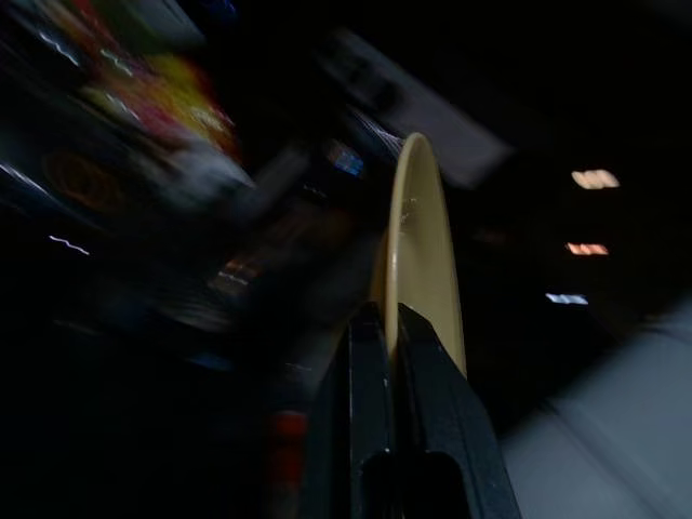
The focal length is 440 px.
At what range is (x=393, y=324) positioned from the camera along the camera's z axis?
9.3 centimetres

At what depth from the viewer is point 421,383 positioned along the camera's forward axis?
0.076 meters

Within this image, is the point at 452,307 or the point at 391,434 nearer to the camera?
the point at 391,434

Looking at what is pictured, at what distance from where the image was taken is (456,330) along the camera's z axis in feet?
0.784

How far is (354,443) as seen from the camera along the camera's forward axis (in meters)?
0.067

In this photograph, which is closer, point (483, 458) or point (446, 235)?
point (483, 458)

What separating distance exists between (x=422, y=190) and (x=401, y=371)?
0.150m

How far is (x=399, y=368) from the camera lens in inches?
3.33

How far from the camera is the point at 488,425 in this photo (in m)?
0.071

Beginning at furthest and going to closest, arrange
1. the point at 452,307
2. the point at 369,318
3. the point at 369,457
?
the point at 452,307 → the point at 369,318 → the point at 369,457

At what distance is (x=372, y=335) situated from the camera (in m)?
0.090

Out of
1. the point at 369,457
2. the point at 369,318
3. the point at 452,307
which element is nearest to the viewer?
the point at 369,457

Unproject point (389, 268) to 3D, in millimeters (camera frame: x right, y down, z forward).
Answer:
(10, 5, 105)

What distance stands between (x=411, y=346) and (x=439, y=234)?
15.8cm

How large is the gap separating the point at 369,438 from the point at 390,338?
26mm

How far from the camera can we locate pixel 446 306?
0.235 metres

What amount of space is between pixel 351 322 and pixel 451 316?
0.155 meters

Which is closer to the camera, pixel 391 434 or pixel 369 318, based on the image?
pixel 391 434

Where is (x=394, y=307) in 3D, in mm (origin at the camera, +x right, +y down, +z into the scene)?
(10, 13, 96)

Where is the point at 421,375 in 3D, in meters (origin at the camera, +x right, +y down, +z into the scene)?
(0.013, 0.022, 0.078)

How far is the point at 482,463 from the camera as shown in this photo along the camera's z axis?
6.5cm
